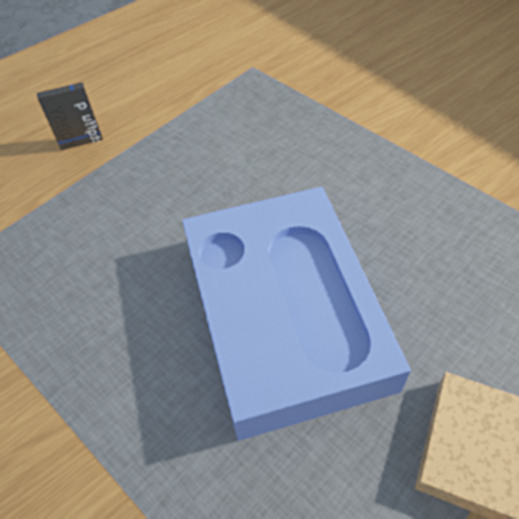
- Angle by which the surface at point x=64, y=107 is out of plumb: 0 deg
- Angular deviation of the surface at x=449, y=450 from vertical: 90 deg
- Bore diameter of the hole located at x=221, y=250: 3.7 centimetres
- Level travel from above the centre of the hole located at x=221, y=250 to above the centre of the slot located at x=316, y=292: 8.4 centimetres
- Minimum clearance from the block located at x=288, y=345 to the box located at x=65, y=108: 17.8 centimetres
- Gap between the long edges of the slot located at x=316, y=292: 4.9 centimetres
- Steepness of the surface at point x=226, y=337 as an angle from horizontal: 0 deg
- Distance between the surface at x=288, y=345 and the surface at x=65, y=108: 33.1 centimetres
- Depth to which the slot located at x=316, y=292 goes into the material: 0.9 centimetres
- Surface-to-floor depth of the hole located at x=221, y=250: 1.0 centimetres
